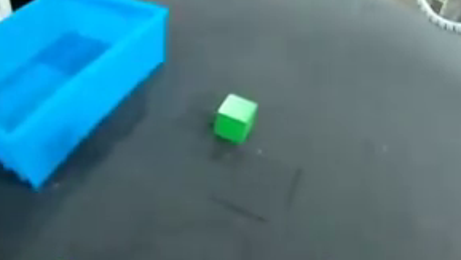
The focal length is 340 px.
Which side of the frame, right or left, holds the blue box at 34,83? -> left
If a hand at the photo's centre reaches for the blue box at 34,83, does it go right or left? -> left
